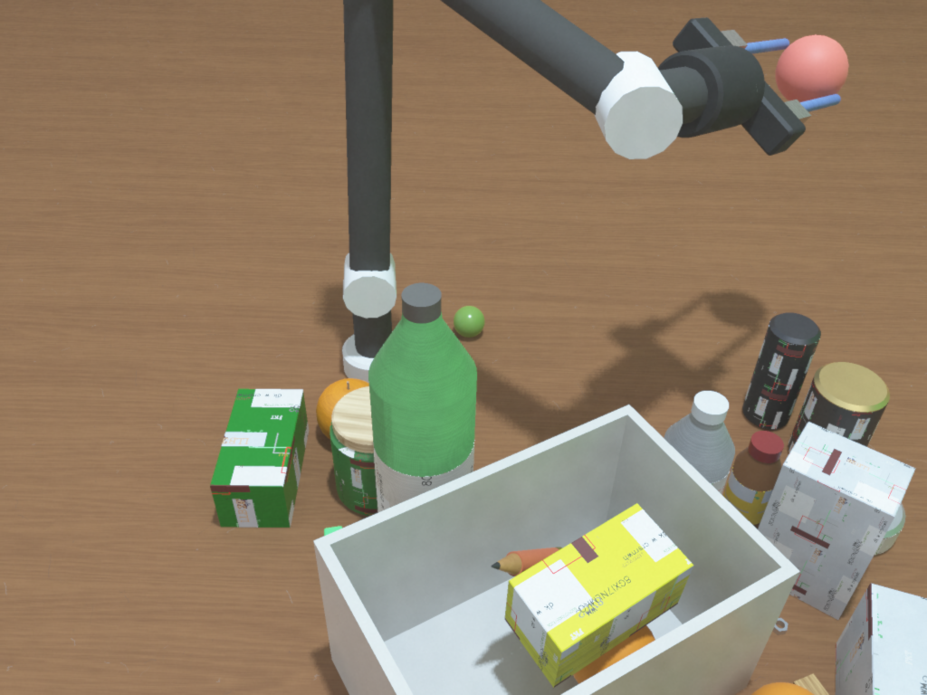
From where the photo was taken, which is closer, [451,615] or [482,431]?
[451,615]

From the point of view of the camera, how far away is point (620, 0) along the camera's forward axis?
6.765 ft

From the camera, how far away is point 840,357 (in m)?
1.076

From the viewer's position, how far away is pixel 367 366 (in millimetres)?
996

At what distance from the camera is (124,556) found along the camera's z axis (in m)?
0.831

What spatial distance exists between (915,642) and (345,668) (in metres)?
0.453

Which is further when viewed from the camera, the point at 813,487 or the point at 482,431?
the point at 482,431

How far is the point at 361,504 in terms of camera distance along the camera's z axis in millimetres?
856

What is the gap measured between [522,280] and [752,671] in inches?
24.11

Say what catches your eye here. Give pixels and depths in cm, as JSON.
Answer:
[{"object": "box", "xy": [832, 513], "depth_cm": 72.9}, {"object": "bottle", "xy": [755, 476], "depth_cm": 81.4}]

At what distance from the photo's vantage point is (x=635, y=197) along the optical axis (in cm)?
136.2

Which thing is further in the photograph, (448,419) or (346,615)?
(448,419)

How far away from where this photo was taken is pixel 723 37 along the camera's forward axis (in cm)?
75.2

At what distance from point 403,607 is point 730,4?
1810mm

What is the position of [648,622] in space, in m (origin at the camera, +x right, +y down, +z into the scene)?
(0.150, 0.222, 0.693)

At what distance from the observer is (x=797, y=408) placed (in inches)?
39.53

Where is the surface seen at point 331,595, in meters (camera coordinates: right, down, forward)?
(-0.100, 0.188, 0.649)

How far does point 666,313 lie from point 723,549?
49.7 cm
